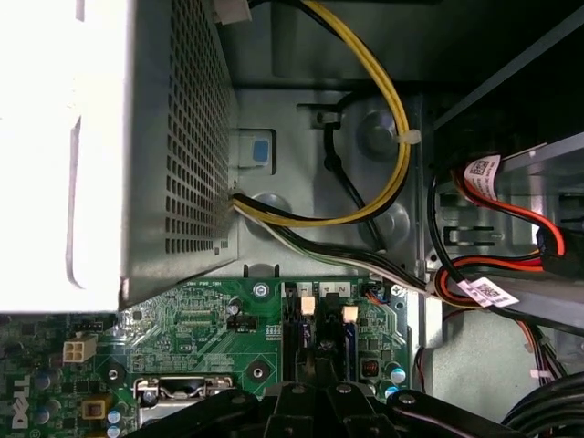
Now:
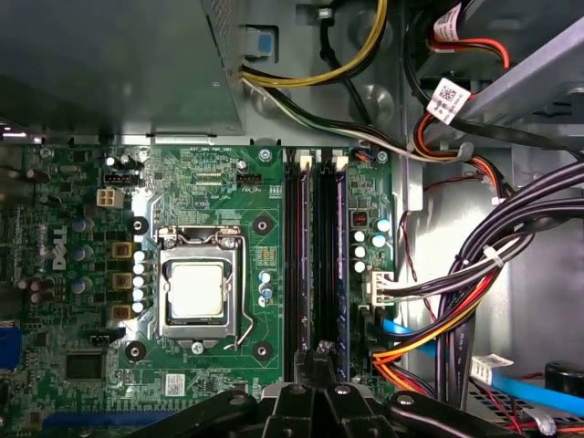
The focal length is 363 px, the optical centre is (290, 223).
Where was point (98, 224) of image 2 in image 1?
[66, 374]
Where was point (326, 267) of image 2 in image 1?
hidden
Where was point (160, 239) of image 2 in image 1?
[139, 392]
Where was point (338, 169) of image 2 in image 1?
[347, 320]
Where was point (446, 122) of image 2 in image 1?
[481, 304]
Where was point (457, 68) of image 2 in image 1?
hidden
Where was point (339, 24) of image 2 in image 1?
[346, 126]
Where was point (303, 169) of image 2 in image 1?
[305, 312]
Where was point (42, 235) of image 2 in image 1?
out of view
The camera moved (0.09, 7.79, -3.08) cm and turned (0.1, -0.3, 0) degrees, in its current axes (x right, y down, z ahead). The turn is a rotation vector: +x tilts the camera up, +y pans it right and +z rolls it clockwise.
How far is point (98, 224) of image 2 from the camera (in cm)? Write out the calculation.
Match in image 1: (66, 374)
Lens distortion: small
Without the rotation = (66, 374) rotated by (-0.1, 0.3, 0) degrees = (68, 374)
Disparity in y = 374 - 224 = 150 px
Pixels from centre = 374 - 223 = 151 px
Depth = (focal length * move down - pixels from centre * move ahead) / disparity = (363 * 7.79 - 151 * (-3.08)) / 150 = (2827.77 - (-465.08)) / 150 = 3292.85 / 150 = 22.0 cm
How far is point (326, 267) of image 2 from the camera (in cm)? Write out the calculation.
Match in image 1: hidden, so can't triangulate
Estimated depth ≈ 21.5 cm
